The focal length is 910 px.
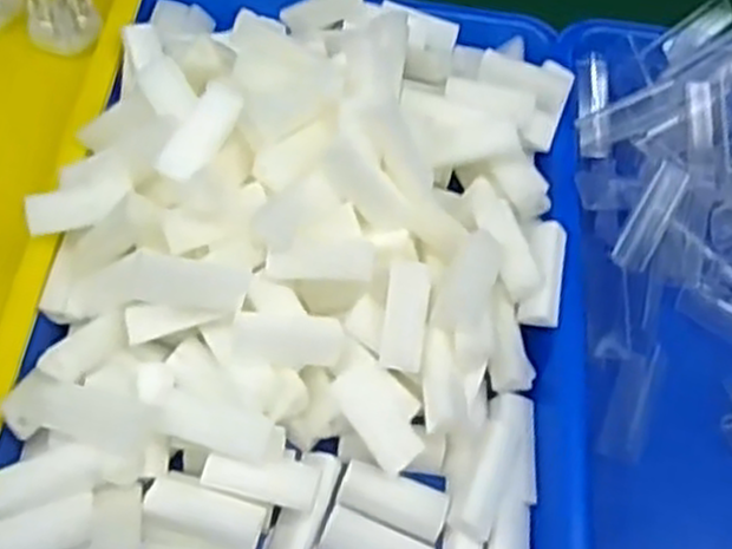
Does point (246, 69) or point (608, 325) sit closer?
point (246, 69)

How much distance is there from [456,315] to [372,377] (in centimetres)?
4.4

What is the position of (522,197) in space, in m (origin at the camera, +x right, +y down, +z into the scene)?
(0.075, -0.038, 0.431)

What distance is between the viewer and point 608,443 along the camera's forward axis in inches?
16.35

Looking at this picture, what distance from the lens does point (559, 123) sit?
1.521 ft

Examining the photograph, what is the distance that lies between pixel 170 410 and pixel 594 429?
188 millimetres

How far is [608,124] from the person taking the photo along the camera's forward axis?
0.480 metres

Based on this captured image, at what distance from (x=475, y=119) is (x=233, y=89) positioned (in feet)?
0.381

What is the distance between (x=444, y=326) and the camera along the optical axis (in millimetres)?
384

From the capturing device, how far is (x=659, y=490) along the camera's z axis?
1.370ft

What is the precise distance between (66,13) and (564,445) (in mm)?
329

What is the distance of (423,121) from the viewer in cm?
41.4

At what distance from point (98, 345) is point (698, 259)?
283 millimetres

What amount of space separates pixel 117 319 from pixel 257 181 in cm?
8.4

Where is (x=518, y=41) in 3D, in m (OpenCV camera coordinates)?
(0.086, -0.131, 0.499)

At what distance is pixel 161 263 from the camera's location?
0.392 m

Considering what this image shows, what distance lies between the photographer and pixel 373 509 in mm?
391

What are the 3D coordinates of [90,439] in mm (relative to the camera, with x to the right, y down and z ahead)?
(-107, 63, 363)

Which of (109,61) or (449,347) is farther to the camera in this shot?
(109,61)

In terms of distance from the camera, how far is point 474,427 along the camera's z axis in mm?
406
